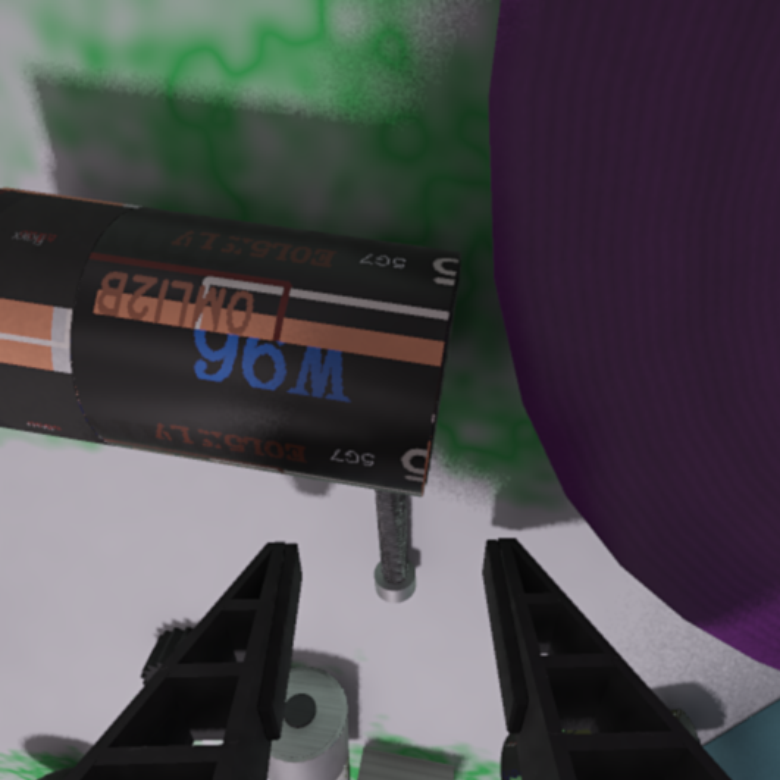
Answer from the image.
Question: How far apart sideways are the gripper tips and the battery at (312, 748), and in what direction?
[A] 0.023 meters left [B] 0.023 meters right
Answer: A

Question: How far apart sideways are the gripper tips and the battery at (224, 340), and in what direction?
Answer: 0.018 meters left

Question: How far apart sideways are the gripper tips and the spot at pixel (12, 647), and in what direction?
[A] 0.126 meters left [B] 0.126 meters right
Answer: A

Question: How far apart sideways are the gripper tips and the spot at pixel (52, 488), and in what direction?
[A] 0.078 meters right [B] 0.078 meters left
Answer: B

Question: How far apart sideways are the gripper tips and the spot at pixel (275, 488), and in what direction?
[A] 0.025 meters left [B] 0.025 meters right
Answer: A

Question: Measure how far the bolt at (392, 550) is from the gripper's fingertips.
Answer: 0.005 meters

